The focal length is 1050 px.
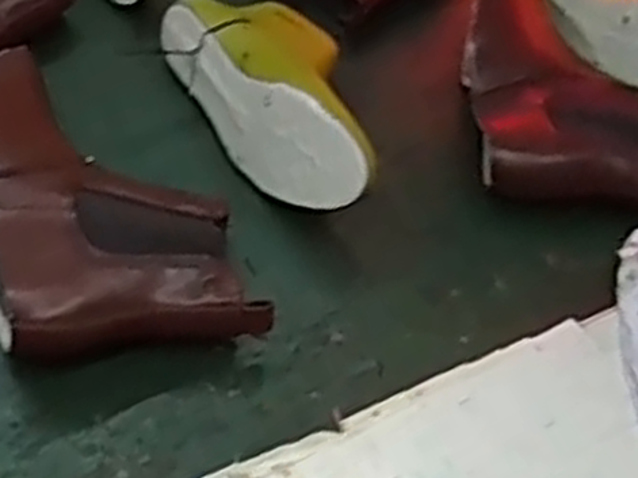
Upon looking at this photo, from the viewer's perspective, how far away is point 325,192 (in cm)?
68.2

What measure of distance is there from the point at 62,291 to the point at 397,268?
23.2 cm

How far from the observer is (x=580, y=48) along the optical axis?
2.790 feet

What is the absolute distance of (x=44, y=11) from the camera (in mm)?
795

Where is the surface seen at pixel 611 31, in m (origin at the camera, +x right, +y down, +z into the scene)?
(0.224, -0.161, 0.827)

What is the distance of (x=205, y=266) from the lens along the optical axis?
61.6cm

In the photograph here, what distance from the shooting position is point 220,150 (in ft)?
2.459

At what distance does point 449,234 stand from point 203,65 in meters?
0.217

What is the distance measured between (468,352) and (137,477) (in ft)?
0.700

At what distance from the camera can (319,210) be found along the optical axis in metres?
0.702

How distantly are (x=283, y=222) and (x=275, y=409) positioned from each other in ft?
0.519

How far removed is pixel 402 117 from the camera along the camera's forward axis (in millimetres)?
807

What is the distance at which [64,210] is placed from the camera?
1.964ft

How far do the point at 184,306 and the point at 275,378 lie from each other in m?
0.070

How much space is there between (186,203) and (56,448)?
0.168m

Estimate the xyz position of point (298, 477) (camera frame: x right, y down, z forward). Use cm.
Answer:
(-1.2, 12.3, 54.8)

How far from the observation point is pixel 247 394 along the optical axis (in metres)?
0.609

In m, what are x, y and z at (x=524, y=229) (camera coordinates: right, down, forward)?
(0.139, -0.007, 0.734)
